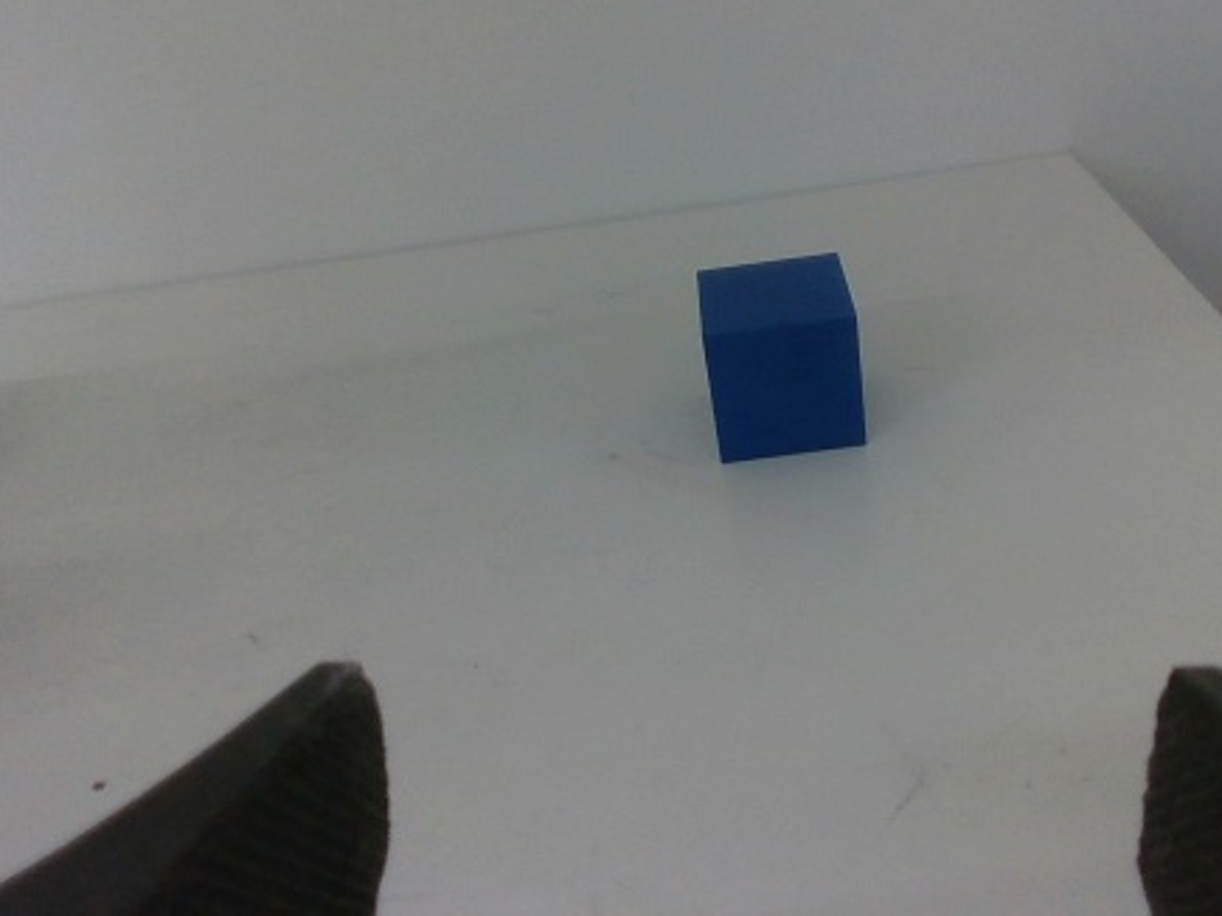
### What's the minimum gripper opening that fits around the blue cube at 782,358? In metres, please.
0.050

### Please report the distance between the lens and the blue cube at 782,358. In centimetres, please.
41.4

